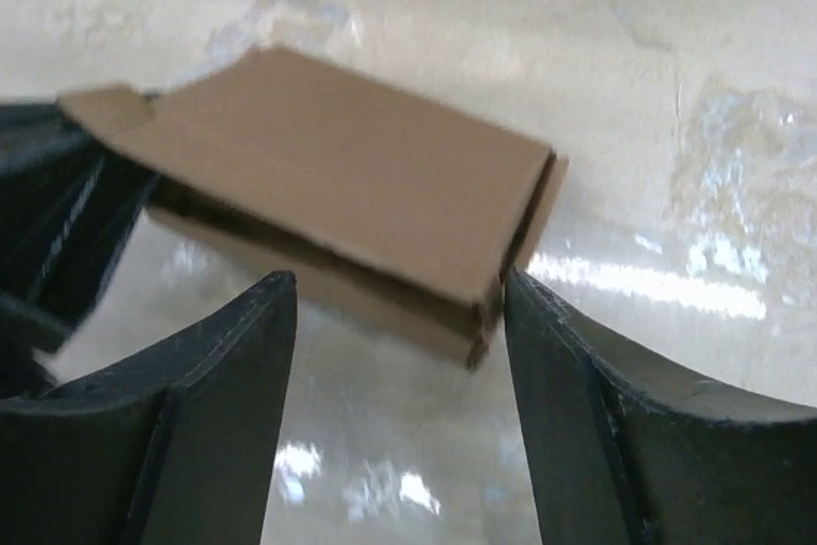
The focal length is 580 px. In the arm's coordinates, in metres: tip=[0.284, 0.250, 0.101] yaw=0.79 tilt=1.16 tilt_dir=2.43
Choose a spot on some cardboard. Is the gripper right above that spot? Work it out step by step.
Cardboard: at (399, 204)
Spot straight below the gripper: (397, 283)
Offset right in the image ≈ -0.001 m
Offset up in the image ≈ 0.024 m
Image right, in the arm's axes = (cos(yaw), sin(yaw)) = (cos(0.79), sin(0.79)) = (0.704, 0.710)
Image up, in the arm's axes = (-sin(yaw), cos(yaw)) = (-0.710, 0.704)
Move = offset right × image right + offset up × image up = -0.001 × (0.704, 0.710) + 0.024 × (-0.710, 0.704) = (-0.018, 0.016) m
New position = tip + move = (0.284, 0.250) + (-0.018, 0.016) = (0.266, 0.266) m
Length of the move = √((-0.018)² + 0.016²) = 0.024 m
Lined up (within 0.02 m)? 0.024 ≥ 0.02, so no
